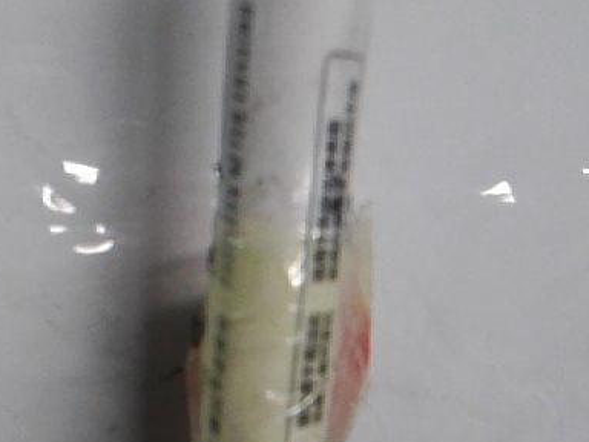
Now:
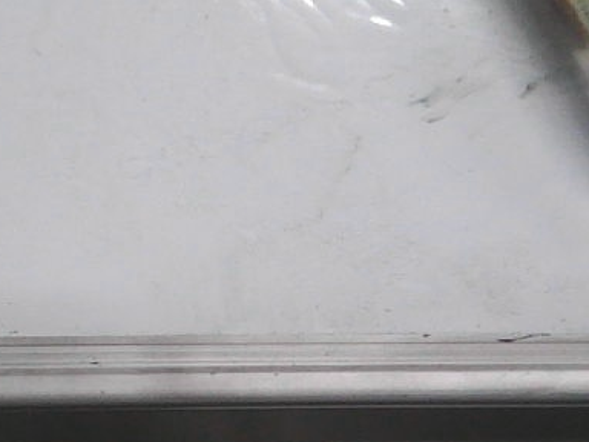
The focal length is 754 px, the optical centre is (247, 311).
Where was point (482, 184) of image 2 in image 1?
out of view
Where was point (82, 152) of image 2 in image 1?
out of view
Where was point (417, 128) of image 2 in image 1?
out of view
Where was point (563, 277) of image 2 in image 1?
out of view
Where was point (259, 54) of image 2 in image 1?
out of view
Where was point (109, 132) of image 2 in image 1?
out of view
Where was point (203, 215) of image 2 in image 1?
out of view
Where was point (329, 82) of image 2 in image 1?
out of view
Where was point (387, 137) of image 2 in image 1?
out of view
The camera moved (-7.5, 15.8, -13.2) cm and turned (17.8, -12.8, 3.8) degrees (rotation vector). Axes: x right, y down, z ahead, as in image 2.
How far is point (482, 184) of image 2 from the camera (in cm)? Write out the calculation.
Match in image 1: out of view, so can't triangulate
Estimated depth ~ 22.7 cm
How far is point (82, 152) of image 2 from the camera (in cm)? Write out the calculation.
Match in image 1: out of view, so can't triangulate
Estimated depth ~ 21.6 cm
